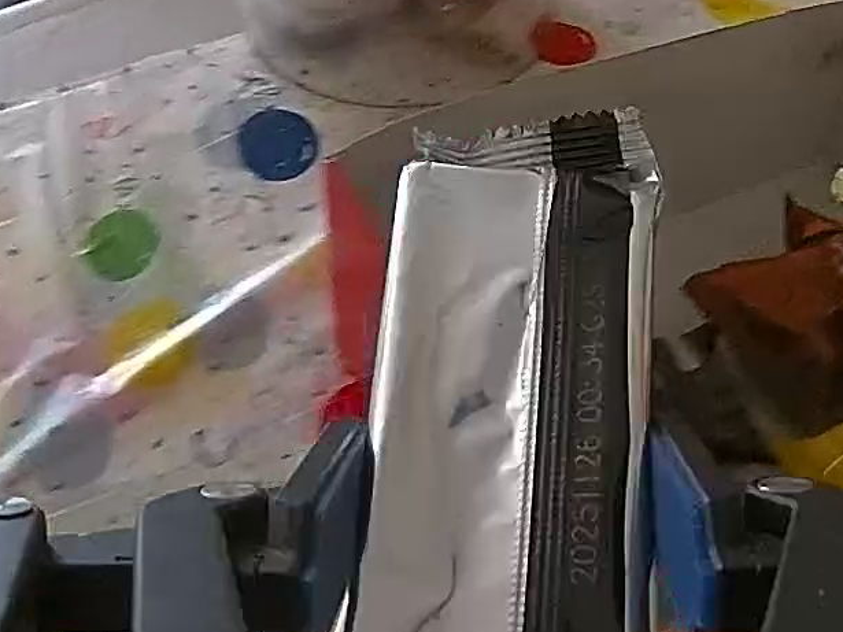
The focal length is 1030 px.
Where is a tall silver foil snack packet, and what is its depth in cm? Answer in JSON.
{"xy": [498, 602], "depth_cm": 13.3}
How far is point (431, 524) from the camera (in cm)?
14.1
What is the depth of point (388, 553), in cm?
13.8
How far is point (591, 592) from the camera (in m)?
0.13
